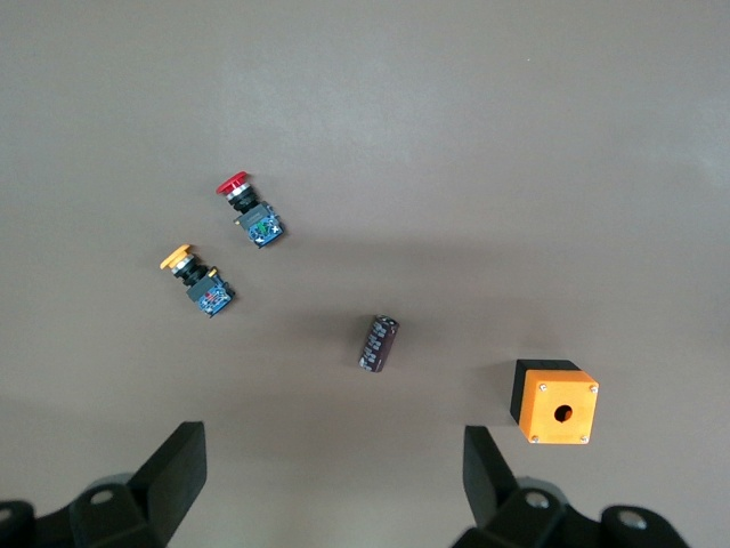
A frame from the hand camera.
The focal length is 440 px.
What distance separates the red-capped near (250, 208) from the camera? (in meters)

0.475

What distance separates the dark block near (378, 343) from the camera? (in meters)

0.510

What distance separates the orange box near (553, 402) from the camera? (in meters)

0.496

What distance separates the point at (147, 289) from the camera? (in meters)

0.508

